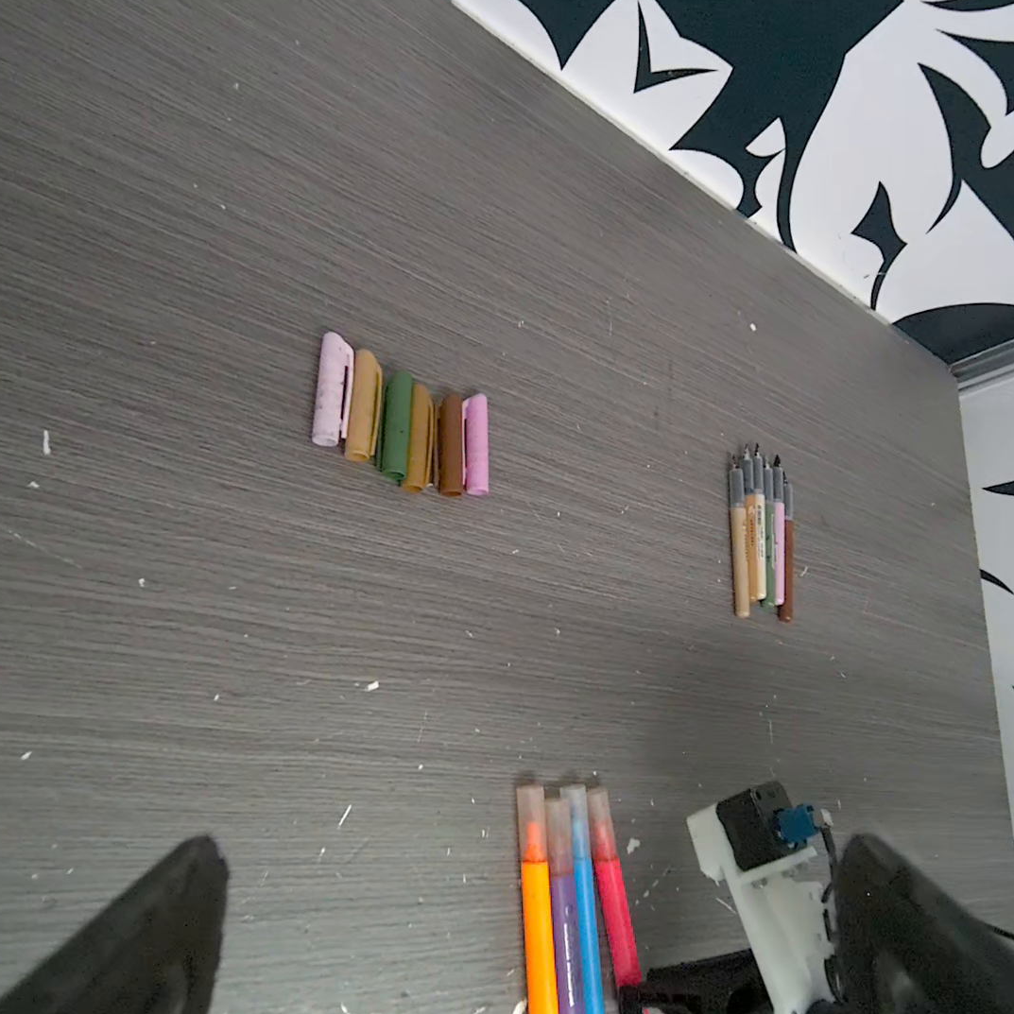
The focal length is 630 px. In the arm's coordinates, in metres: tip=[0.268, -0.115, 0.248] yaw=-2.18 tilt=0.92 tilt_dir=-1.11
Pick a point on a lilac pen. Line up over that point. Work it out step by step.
Lilac pen: at (567, 928)
Going straight down, the gripper lands at: (233, 782)
Offset right in the picture ≈ 0.176 m
Offset up in the picture ≈ -0.075 m
Picture right, in the arm's axes = (cos(yaw), sin(yaw)) = (cos(-2.18), sin(-2.18)) = (-0.572, -0.820)
Picture up, in the arm's axes = (-sin(yaw), cos(yaw)) = (0.820, -0.572)
Move = offset right × picture right + offset up × picture up = 0.176 × (-0.572, -0.820) + (-0.075) × (0.820, -0.572) = (-0.162, -0.101) m
Goal = tip + move = (0.268, -0.115) + (-0.162, -0.101) = (0.106, -0.216) m
Length of the move = √((-0.162)² + (-0.101)²) = 0.191 m
Lined up to begin with (within 0.02 m)? 0.191 ≥ 0.02, so no
